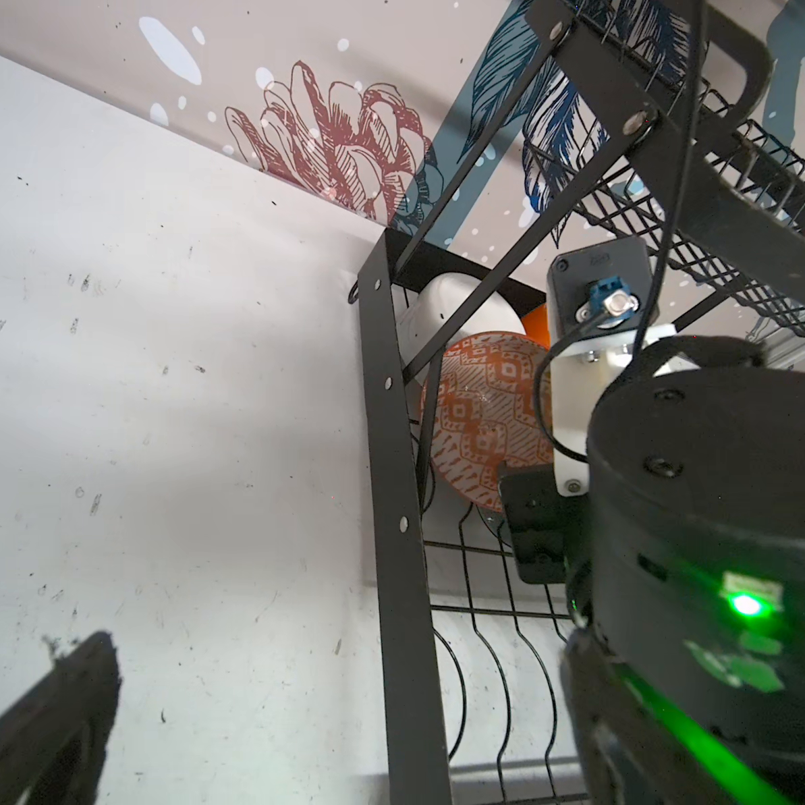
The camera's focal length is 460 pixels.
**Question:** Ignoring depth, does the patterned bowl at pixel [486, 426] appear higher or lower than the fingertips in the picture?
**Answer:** Higher.

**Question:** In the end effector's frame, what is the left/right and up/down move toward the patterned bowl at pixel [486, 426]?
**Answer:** 4.2in to the right / 3.0in down.

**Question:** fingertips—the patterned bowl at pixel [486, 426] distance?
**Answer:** ~9.8in.

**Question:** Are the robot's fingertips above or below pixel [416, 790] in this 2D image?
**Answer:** Above.

